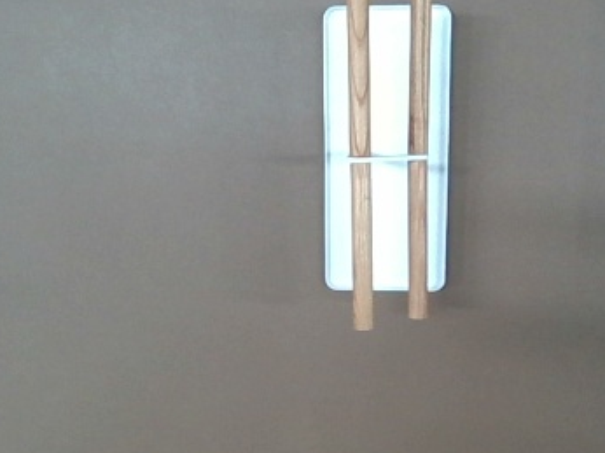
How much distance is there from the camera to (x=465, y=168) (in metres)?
0.58

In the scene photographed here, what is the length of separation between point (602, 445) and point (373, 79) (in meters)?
0.39

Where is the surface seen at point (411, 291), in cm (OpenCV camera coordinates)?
(8.3, 4.9, 50.3)

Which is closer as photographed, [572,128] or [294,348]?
[572,128]

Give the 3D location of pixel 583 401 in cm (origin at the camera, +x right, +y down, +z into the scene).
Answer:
(25.8, 16.1, 59.4)

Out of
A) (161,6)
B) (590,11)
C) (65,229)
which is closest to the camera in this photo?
(590,11)

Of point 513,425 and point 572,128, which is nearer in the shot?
point 572,128

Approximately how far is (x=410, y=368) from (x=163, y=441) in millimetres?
250

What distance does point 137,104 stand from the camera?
617 mm

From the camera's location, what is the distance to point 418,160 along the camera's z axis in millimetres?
488

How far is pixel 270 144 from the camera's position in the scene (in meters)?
0.60

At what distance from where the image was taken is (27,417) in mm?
674

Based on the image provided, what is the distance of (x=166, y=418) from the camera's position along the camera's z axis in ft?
2.15

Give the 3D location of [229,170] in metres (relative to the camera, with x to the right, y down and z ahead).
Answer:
(-0.063, -0.049, 0.614)

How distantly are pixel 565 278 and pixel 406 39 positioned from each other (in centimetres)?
24.9

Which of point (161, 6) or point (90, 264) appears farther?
point (90, 264)

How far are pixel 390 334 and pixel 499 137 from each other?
20.0cm

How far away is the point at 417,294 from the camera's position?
0.50m

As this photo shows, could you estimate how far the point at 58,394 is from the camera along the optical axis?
0.67 metres

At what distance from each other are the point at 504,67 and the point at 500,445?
342mm

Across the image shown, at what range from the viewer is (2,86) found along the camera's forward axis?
632 mm

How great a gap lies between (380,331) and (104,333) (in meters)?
0.26

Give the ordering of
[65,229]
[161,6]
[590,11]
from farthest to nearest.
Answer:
[65,229] > [161,6] > [590,11]
